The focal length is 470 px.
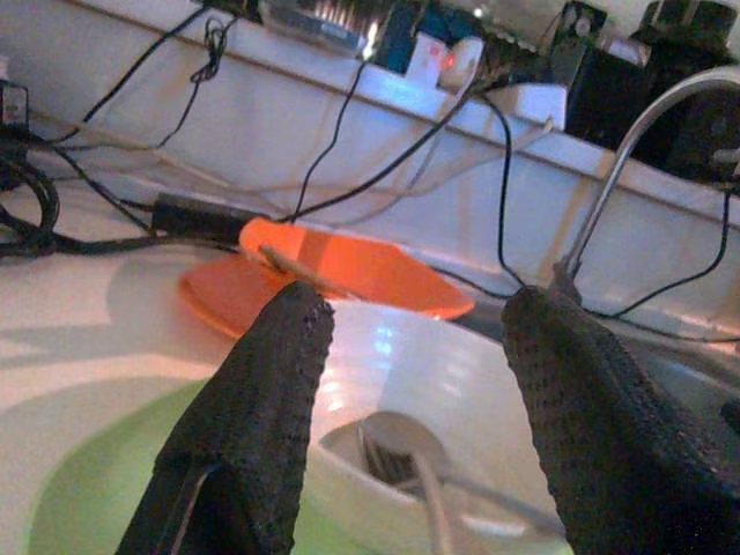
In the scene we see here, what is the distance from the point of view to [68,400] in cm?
22.3

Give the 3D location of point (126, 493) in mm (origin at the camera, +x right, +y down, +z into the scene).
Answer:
(-85, 74, 159)

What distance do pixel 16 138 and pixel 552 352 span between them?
0.578 metres

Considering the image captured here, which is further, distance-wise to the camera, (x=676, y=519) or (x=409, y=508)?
(x=409, y=508)

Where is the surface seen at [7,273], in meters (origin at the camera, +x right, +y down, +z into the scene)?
(-0.247, -0.003, 0.311)

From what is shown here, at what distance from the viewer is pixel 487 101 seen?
22.48 inches

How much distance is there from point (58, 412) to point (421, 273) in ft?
1.043

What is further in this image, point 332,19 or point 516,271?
point 516,271

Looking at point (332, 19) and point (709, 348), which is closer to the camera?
point (332, 19)

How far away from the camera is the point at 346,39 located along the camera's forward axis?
500 mm

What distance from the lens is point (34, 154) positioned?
489 mm

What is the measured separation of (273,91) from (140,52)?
0.142 metres

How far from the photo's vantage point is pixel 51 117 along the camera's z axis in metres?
0.495

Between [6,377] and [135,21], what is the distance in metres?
0.411

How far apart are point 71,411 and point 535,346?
220mm

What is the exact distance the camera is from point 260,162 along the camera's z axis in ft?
1.810

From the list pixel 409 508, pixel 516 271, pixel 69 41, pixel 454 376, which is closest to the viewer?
pixel 409 508

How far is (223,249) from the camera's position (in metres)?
0.483

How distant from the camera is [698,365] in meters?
0.657

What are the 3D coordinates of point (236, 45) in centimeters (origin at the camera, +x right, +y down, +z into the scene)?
(-14.9, -25.0, 49.8)

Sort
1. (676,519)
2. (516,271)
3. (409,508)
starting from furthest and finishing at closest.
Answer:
(516,271) > (409,508) > (676,519)

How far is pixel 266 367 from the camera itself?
7.0cm

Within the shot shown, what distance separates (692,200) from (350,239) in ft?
1.685
